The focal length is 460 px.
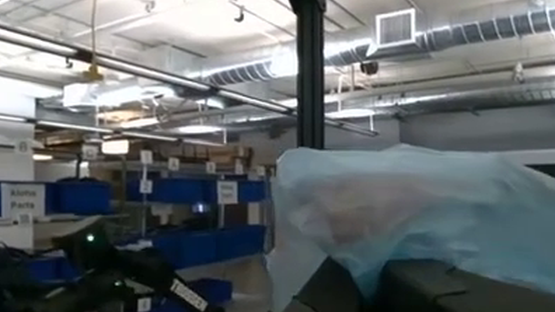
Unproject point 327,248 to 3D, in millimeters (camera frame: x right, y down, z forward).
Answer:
(11, 20, 96)

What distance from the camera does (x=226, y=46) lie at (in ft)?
16.599

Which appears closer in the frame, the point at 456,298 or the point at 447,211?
the point at 456,298

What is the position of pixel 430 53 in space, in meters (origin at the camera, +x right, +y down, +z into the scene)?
(1.471, -0.974, 4.265)

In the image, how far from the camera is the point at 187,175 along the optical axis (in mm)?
4074

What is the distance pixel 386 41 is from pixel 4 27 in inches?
115.66

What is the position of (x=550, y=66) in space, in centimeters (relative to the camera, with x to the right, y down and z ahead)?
(276.2, -91.0, 440.6)

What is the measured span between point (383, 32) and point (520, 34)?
3.851 ft

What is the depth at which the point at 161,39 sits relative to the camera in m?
4.876

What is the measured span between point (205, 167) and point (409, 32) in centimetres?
226.1

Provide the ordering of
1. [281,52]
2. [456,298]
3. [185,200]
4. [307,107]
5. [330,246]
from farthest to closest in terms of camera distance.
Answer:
[281,52], [185,200], [307,107], [330,246], [456,298]

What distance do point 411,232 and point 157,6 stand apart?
4396 mm

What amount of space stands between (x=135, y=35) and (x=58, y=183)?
6.921 feet

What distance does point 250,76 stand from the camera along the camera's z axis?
16.684ft

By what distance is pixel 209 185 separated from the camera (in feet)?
14.058

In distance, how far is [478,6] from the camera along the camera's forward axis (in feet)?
12.849

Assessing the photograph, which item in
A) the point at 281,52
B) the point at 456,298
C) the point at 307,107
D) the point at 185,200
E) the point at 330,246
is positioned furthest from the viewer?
the point at 281,52

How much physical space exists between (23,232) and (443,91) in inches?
163.73

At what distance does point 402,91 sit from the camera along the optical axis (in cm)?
514.7

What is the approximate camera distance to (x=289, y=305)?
72 mm

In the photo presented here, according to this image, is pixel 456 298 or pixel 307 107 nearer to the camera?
pixel 456 298

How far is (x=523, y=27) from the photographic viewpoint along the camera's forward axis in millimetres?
3678

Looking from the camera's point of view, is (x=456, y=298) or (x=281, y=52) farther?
(x=281, y=52)
